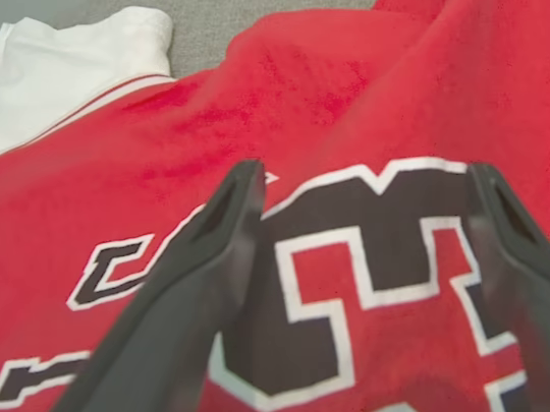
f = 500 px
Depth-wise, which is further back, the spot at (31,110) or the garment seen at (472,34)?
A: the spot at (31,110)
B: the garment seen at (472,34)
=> A
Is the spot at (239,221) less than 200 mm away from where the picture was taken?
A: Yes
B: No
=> A
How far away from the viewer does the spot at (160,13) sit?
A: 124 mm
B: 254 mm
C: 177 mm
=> B
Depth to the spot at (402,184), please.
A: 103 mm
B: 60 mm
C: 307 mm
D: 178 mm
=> A
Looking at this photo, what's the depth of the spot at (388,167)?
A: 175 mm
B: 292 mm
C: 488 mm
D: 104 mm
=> D
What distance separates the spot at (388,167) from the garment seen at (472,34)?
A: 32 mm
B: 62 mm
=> B
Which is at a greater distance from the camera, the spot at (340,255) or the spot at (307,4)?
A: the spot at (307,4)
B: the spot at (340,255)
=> A
